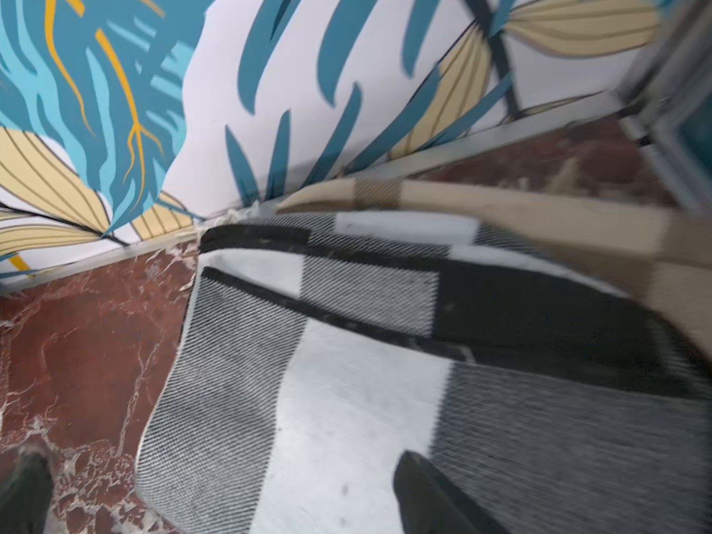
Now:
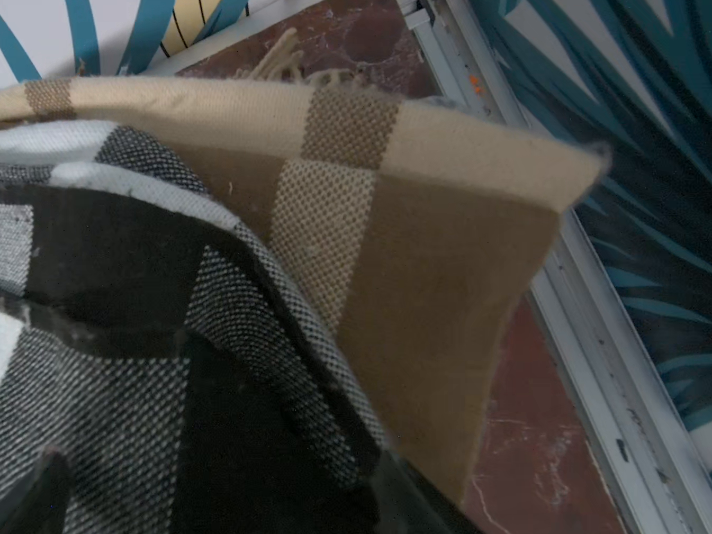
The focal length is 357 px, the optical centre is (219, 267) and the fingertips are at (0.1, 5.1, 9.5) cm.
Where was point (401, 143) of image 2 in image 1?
out of view
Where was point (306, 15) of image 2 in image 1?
[534, 141]
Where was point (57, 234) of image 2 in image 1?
[476, 296]
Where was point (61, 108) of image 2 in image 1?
[387, 200]
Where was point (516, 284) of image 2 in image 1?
out of view
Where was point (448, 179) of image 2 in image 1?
out of view
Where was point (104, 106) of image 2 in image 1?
[435, 203]
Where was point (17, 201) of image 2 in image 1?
[419, 268]
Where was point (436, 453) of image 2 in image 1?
out of view
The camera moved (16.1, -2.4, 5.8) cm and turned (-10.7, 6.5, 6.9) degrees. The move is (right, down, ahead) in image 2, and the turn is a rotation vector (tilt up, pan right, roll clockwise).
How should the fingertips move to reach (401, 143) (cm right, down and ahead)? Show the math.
Same point in image 1: out of view, so can't triangulate
Depth by eye ≈ 12.5 cm
Right of the camera ≈ 6.4 cm
Down from the camera ≈ -4.1 cm
From the fingertips = (right, down, depth) − fingertips = (6.4, -4.1, 12.5) − (0.1, 5.1, 9.5) = (6.3, -9.2, 3.0) cm
Would the fingertips close on that exact spot? no
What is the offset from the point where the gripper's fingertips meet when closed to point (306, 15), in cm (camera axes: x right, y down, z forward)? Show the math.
Same point in image 1: (534, 141)
Lens distortion: small
Without the rotation = (534, 141) rotated by (10.7, -6.5, -6.9) degrees = (473, 39)
Shift in x = 473 − 306 = 167 px
Pixels from centre = 473 − 219 = 254 px
Depth = (focal length × move right − pixels from centre × move ahead) / shift = (357 × 16.1 − 254 × 5.8) / 167 = (5747.7 − 1473.2) / 167 = 4274.5 / 167 = 25.6 cm
Right of the camera ≈ 6.3 cm
Down from the camera ≈ -16.9 cm
From the fingertips = (right, down, depth) − fingertips = (6.3, -16.9, 25.6) − (0.1, 5.1, 9.5) = (6.2, -22.0, 16.1) cm
Would the fingertips close on that exact spot? no
